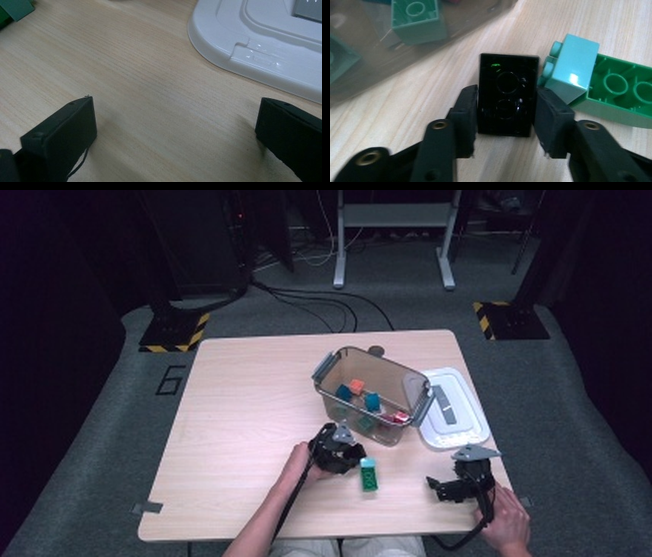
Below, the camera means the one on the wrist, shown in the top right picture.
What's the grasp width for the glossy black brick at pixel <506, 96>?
Close to 29 mm.

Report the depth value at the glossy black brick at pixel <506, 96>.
Somewhere near 86 mm.

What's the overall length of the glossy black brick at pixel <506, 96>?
43 mm end to end.

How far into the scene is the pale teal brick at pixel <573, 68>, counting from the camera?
About 88 mm from the camera.

